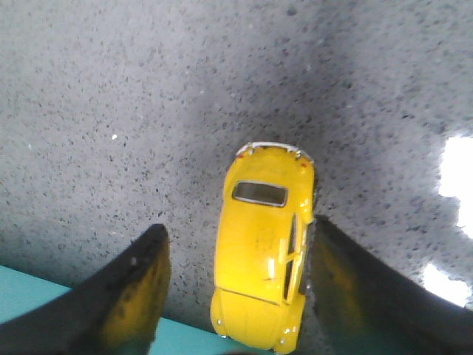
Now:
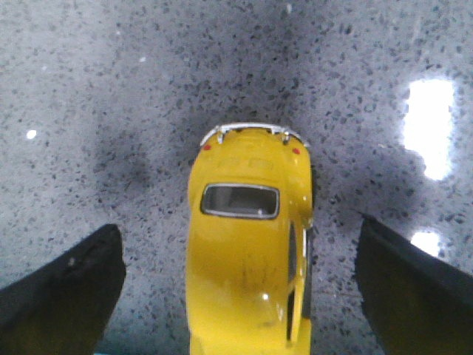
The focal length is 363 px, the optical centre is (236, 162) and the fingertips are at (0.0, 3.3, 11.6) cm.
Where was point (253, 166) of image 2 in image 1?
[272, 171]
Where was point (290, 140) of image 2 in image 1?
[300, 158]
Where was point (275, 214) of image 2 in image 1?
[283, 205]
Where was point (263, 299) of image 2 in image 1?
[268, 261]
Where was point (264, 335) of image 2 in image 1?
[267, 288]
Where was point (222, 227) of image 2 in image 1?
[245, 209]
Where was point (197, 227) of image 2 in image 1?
[228, 208]
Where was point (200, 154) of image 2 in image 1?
[235, 161]
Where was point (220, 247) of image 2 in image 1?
[243, 222]
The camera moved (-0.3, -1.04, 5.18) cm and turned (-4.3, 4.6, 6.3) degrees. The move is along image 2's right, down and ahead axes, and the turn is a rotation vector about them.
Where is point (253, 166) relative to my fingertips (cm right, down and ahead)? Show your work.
In image 1: (272, 171)
Lens distortion: small
Without the rotation = (272, 171) rotated by (4.3, -4.6, -6.3) degrees = (242, 141)
Parallax in y = 141 - 166 = -25 px
Pixels from centre = 141 - 162 = -21 px
Depth = (focal length * move down - pixels from centre * move ahead) / parallax = (363 * (-1.04) - (-21) * 5.18) / (-25) = (-377.52 - (-108.78)) / (-25) = -268.74 / (-25) = 10.7 cm
Right of the camera = (x - centre x) * depth / focal length = (253 - 236) * 10.7 / 363 = 0.5 cm
Down from the camera = (y - centre y) * depth / focal length = (166 - 162) * 10.7 / 363 = 0.1 cm
From the fingertips = (right, down, depth) - fingertips = (0.5, 0.1, 10.7) - (0.0, 3.3, 11.6) = (0.5, -3.2, -0.9) cm
Is that point where the fingertips would close? no
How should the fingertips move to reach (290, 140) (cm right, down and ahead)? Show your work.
In image 1: (300, 158)
Lens distortion: small
Without the rotation = (300, 158) rotated by (4.3, -4.6, -6.3) degrees = (268, 126)
Parallax in x = 268 - 290 = -22 px
Pixels from centre = 268 - 236 = 32 px
Depth = (focal length * move right - pixels from centre * move ahead) / parallax = (363 * (-0.3) - 32 * 5.18) / (-22) = (-108.9 - 165.76) / (-22) = -274.66 / (-22) = 12.5 cm
Right of the camera = (x - centre x) * depth / focal length = (290 - 236) * 12.5 / 363 = 1.9 cm
Down from the camera = (y - centre y) * depth / focal length = (140 - 162) * 12.5 / 363 = -0.8 cm
From the fingertips = (right, down, depth) - fingertips = (1.9, -0.8, 12.5) - (0.0, 3.3, 11.6) = (1.9, -4.1, 0.9) cm
Is that point where the fingertips would close? no
